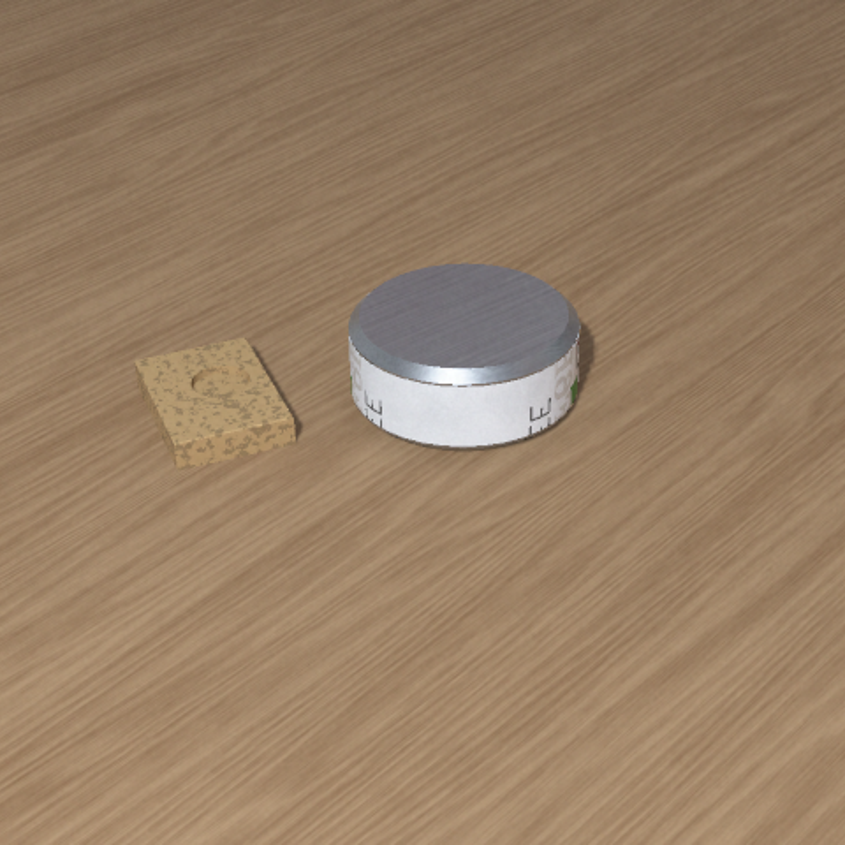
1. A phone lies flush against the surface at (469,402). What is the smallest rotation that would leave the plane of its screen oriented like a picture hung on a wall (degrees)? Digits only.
0
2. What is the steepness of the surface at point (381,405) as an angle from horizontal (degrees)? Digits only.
90
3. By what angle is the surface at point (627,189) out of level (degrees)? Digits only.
0
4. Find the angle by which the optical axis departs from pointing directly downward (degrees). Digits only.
56
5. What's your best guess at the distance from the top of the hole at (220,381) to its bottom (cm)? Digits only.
0.3
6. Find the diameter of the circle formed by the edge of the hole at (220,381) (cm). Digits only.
2.2
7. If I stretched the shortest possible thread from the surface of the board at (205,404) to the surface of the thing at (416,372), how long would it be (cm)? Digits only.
2.7
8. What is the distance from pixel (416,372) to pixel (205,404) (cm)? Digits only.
8.2
